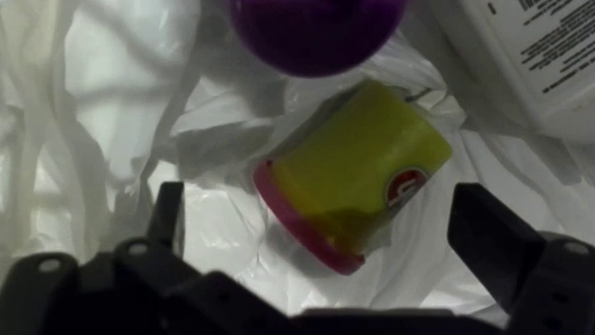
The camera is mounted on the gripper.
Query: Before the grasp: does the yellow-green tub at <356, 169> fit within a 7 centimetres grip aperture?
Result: Yes.
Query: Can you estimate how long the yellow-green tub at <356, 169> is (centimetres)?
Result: Around 5.6 centimetres, longest side.
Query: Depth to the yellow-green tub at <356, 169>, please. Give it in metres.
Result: Roughly 0.160 metres.
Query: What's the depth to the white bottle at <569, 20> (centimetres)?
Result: The camera is 14.3 centimetres from the white bottle at <569, 20>.
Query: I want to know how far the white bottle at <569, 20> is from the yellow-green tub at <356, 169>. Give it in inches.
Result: I get 2.9 inches.
